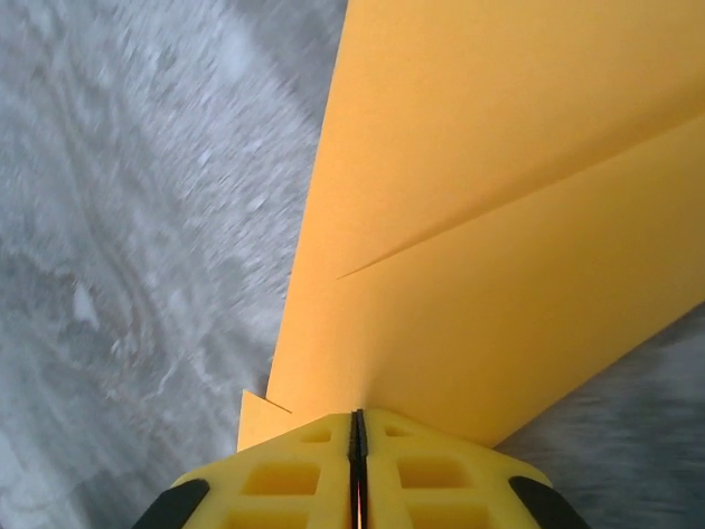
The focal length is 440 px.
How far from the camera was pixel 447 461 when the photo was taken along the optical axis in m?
0.07

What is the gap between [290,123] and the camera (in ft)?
0.32

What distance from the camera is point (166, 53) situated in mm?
118

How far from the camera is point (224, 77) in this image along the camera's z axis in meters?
0.11

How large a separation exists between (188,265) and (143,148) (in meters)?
0.04

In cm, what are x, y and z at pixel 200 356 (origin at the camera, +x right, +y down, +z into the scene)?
(-4.6, 2.8, 13.1)

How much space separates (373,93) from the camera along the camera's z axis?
0.08 metres

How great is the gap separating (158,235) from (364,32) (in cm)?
8.9

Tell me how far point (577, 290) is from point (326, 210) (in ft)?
0.17

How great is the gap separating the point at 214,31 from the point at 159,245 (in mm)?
64

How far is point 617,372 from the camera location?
0.214 ft

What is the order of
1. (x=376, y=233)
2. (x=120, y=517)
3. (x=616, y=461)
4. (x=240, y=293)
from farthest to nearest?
(x=120, y=517) → (x=240, y=293) → (x=376, y=233) → (x=616, y=461)

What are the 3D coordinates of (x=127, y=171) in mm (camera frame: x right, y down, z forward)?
(-73, -30, 140)

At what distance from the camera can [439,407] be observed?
8.5cm

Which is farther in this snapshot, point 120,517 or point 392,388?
point 120,517

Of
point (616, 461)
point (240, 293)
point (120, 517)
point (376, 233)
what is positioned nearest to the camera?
point (616, 461)

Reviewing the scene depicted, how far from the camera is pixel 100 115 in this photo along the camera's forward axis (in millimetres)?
145

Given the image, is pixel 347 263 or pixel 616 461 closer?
pixel 616 461

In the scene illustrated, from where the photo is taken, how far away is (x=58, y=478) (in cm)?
23.1

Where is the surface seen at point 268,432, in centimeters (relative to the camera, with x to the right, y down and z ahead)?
(-2.3, 4.5, 11.6)

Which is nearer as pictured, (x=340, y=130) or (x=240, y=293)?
(x=340, y=130)

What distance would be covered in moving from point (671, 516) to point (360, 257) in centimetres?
6.6

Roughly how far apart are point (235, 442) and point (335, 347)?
5.4 cm
